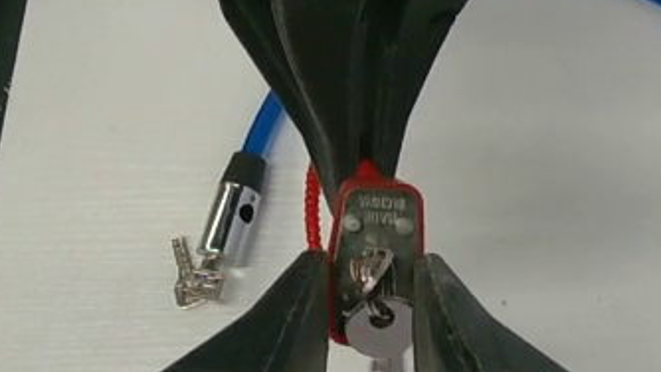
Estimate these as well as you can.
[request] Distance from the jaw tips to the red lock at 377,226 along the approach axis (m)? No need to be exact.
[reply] 0.01
